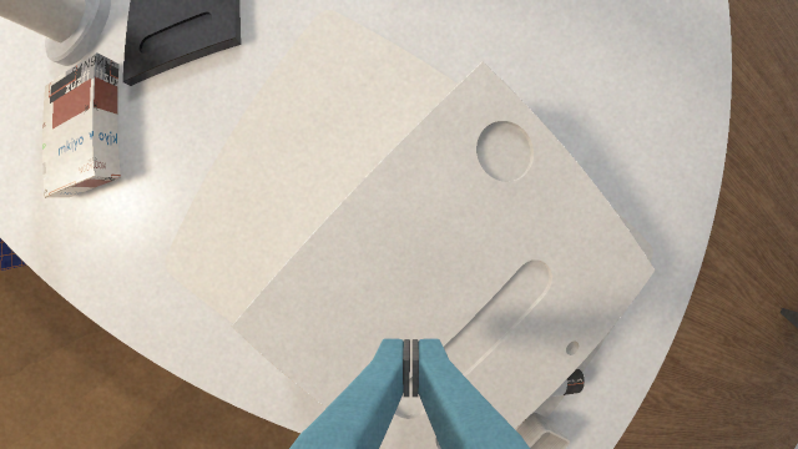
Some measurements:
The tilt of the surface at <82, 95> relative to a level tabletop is 0°.
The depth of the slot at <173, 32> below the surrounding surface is 0.4 cm.
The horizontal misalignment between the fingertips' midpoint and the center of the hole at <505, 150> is 9.9 cm.
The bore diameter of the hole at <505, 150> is 3.1 cm.
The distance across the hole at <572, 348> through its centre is 0.9 cm.
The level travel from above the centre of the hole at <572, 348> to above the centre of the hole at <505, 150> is 11.6 cm.
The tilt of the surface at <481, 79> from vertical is 90°.
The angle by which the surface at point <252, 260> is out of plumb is 90°.
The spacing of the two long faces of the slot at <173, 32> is 1.7 cm.
